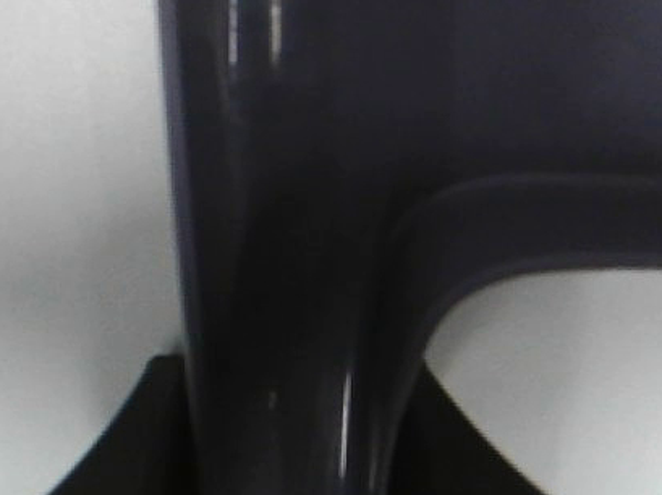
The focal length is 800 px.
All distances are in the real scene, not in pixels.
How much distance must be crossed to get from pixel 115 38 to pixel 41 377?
0.053 meters

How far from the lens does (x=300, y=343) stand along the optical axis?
0.122 meters

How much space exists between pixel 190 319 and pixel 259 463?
0.027m

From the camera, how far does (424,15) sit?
10.6cm

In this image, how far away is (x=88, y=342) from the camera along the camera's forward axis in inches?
4.60

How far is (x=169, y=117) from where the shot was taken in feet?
0.350

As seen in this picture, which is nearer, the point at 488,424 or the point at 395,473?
the point at 395,473

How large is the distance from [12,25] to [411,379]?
69 mm

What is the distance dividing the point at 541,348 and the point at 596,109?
3.6 centimetres

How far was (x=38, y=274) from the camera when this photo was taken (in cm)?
11.1

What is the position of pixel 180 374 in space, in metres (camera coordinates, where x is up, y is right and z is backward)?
(-0.018, -0.021, -0.110)

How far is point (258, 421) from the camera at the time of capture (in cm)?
12.5

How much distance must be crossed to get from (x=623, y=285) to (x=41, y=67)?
86 mm

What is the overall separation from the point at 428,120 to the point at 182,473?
0.057m

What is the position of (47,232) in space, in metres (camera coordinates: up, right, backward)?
(0.002, -0.039, -0.108)

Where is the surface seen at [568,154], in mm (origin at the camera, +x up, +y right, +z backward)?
(13, 34, -117)

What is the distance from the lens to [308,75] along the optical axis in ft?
0.352

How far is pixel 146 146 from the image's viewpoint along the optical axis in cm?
10.6

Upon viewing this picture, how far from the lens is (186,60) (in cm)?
10.4
